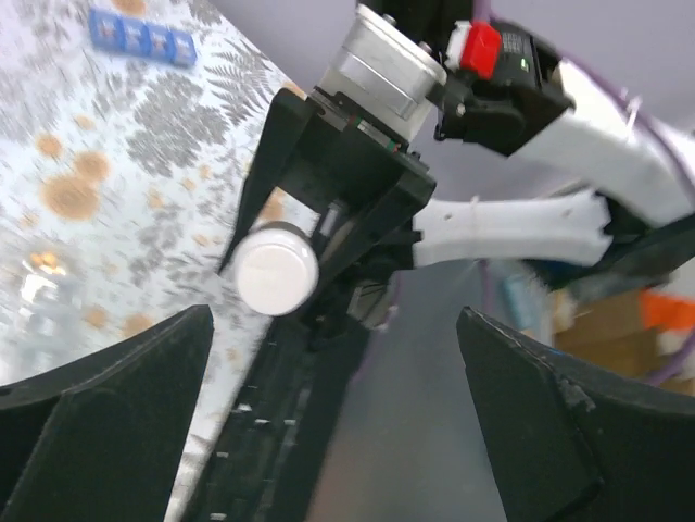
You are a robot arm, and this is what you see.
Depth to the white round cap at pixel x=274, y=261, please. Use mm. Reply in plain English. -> From where the picture was taken, the white round cap at pixel x=274, y=261 is about 226 millimeters away.
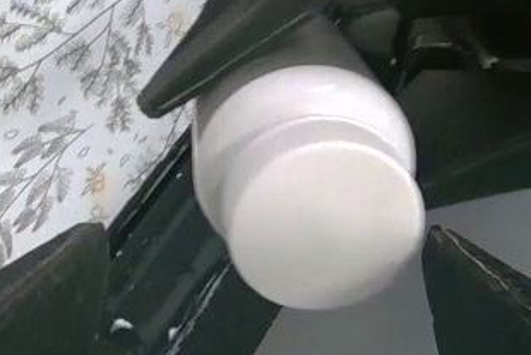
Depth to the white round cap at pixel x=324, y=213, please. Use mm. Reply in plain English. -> From where the picture was taken, the white round cap at pixel x=324, y=213 is about 128 millimeters away.
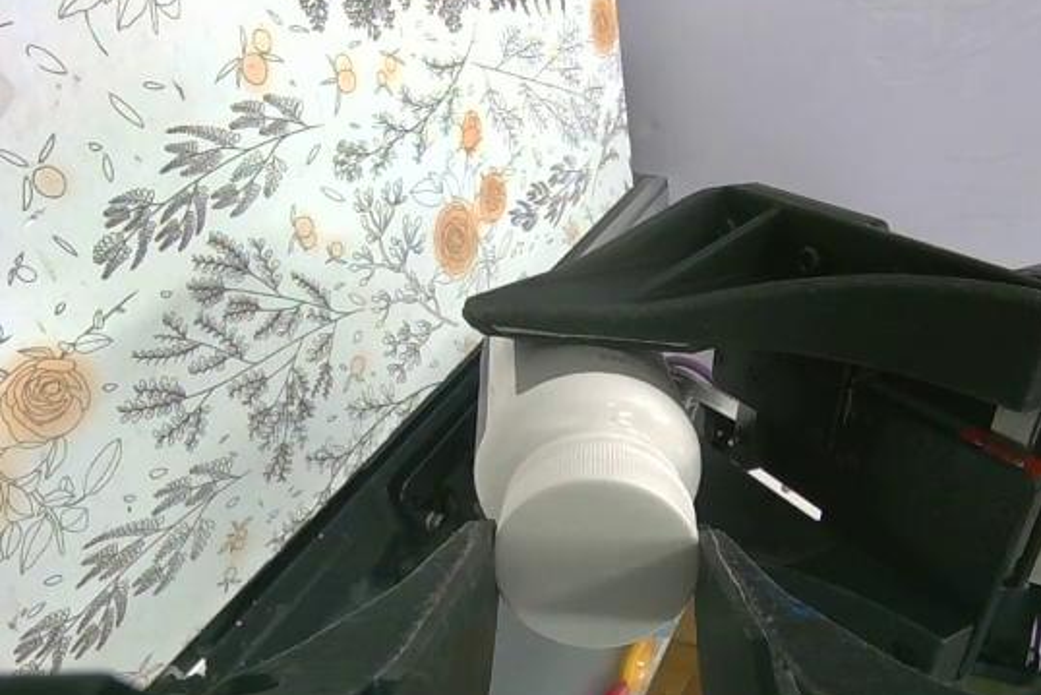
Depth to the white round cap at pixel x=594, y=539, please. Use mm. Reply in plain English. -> From where the picture was taken, the white round cap at pixel x=594, y=539 is about 135 millimeters away.
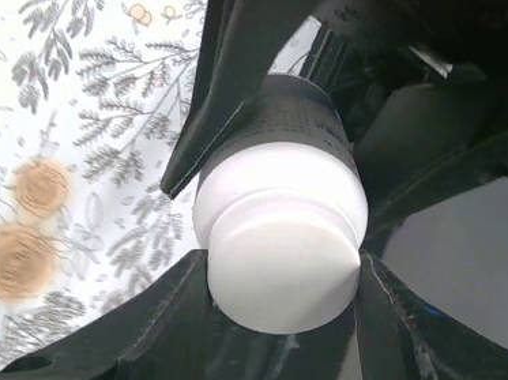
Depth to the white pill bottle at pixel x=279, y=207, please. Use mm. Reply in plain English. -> From where the picture was taken, the white pill bottle at pixel x=279, y=207 is about 128 millimeters away.
